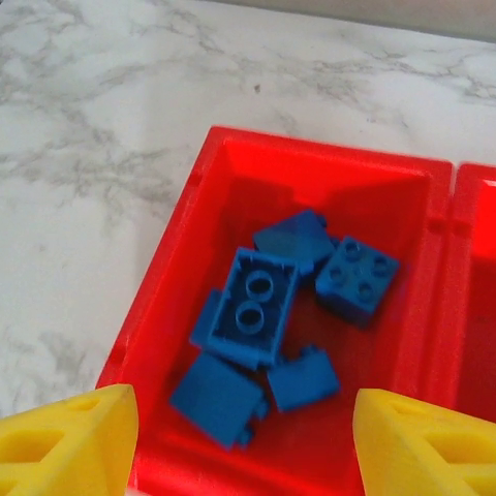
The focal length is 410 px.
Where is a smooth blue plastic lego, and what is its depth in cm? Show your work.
Position in the image: (215, 397)
Endpoints: (184, 377), (249, 421)
Span in the image = √((249 − 184)² + (421 − 377)²) = 78 px
Physical span ≈ 3.8 cm
Depth = focal length × physical span / span in the image = 410 × 3.8 / 78 = 20.0 cm
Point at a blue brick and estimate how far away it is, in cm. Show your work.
Position in the image: (249, 322)
Endpoints: (236, 362), (274, 255)
Span in the image = √((274 − 236)² + (362 − 255)²) = 114 px
Physical span ≈ 5.6 cm
Depth = focal length × physical span / span in the image = 410 × 5.6 / 114 = 20.1 cm
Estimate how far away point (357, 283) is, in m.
0.199
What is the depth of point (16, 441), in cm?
7.1
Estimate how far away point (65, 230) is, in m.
0.299
